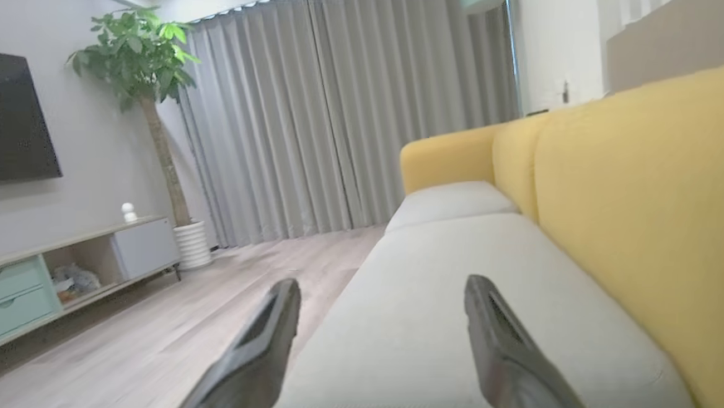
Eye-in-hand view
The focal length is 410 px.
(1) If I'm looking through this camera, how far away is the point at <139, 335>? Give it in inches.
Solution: 77.0
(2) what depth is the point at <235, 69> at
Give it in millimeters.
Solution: 3805
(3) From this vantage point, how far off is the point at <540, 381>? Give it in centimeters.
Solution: 6.9
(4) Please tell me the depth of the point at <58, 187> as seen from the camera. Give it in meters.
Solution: 2.588
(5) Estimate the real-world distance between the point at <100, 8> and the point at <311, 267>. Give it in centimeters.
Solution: 253.9
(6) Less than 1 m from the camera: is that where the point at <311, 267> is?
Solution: no
